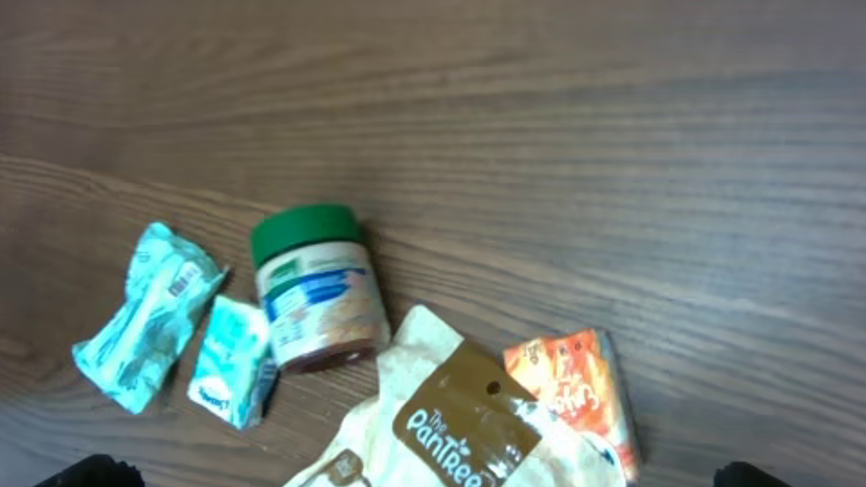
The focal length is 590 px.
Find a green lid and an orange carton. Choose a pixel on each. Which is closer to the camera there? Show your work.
Green lid: at (315, 223), depth: about 32.9 cm
Orange carton: at (564, 368), depth: about 29.3 cm
Compare the depths: 29.3 < 32.9
Answer: orange carton
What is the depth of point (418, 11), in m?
0.387
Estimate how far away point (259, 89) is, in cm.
43.5
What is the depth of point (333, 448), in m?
0.356
